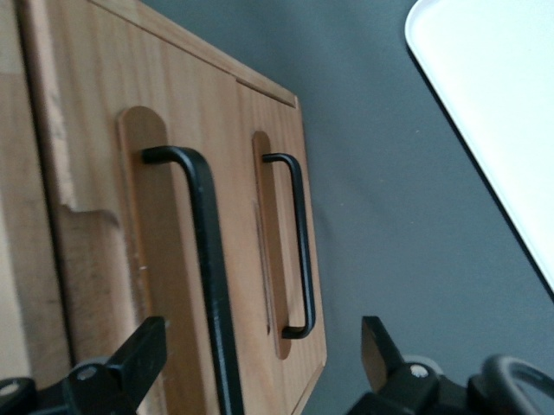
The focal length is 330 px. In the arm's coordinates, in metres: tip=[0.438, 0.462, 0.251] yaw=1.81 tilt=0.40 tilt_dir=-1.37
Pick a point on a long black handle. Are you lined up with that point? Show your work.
Long black handle: pixel (209, 276)
Going straight down, the gripper lands at: (360, 228)
Offset right in the image ≈ -0.013 m
Offset up in the image ≈ 0.027 m (measured in the arm's xy plane; from this camera angle, the point appears below the landing spot)
Image right, in the arm's axes = (cos(yaw), sin(yaw)) = (cos(1.81), sin(1.81)) = (-0.237, 0.972)
Image up, in the arm's axes = (-sin(yaw), cos(yaw)) = (-0.972, -0.237)
Move = offset right × image right + offset up × image up = -0.013 × (-0.237, 0.972) + 0.027 × (-0.972, -0.237) = (-0.023, -0.019) m
Target = tip + move = (0.438, 0.462) + (-0.023, -0.019) = (0.415, 0.443) m
Length of the move = √((-0.023)² + (-0.019)²) = 0.030 m
Lined up (within 0.02 m)? 0.030 ≥ 0.02, so no
